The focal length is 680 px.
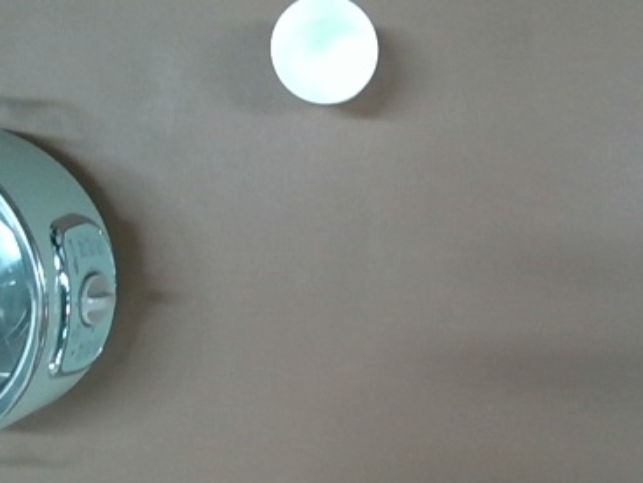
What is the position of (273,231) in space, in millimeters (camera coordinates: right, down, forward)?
(-40, -8, 599)

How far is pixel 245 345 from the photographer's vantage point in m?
0.609

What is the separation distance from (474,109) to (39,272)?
1.173ft

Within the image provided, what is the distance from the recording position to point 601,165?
564 mm

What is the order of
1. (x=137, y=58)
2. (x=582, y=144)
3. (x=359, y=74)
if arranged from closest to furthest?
(x=359, y=74) < (x=582, y=144) < (x=137, y=58)

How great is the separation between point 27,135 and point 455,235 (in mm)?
375

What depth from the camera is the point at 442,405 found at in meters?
0.593

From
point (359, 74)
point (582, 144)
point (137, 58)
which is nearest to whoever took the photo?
point (359, 74)

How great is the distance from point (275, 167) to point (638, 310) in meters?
0.343

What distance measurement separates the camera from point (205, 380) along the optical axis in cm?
61.5

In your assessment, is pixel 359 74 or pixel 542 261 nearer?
pixel 359 74

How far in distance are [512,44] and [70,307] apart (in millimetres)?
405

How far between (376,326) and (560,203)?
7.58 inches

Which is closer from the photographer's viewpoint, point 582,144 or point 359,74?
point 359,74

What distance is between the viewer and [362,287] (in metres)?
0.594

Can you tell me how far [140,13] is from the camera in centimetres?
59.8

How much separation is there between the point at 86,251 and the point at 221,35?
0.209 meters

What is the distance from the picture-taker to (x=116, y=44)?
1.976ft

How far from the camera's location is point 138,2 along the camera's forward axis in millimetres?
597

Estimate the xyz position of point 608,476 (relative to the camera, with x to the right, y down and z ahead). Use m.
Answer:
(0.263, 0.216, 0.581)

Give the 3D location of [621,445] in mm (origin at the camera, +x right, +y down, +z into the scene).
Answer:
(273, 186, 578)

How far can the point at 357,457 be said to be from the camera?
0.605 m
